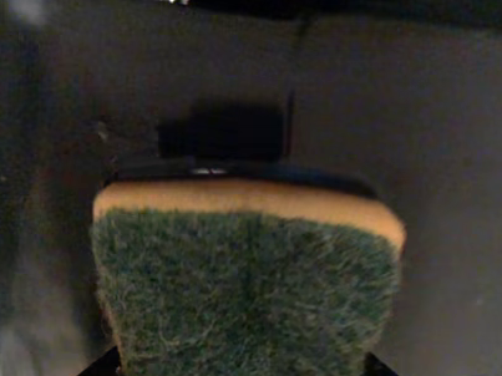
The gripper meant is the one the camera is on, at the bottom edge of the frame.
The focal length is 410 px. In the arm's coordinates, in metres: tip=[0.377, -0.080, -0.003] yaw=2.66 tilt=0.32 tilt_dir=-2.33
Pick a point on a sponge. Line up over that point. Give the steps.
Sponge: pixel (236, 370)
Where the gripper would land: (237, 362)
Error right in the picture ≈ -0.002 m
Error up in the picture ≈ 0.010 m
Picture right, in the arm's axes = (cos(yaw), sin(yaw)) = (cos(2.66), sin(2.66)) = (-0.886, 0.463)
Picture up, in the arm's axes = (-sin(yaw), cos(yaw)) = (-0.463, -0.886)
Move = error right × picture right + error up × picture up = -0.002 × (-0.886, 0.463) + 0.010 × (-0.463, -0.886) = (-0.003, -0.010) m
Target = tip + move = (0.377, -0.080) + (-0.003, -0.010) = (0.374, -0.090) m
Distance to move = √((-0.003)² + (-0.010)²) = 0.010 m
Lined up to begin with (within 0.02 m)? 0.010 < 0.02, so yes
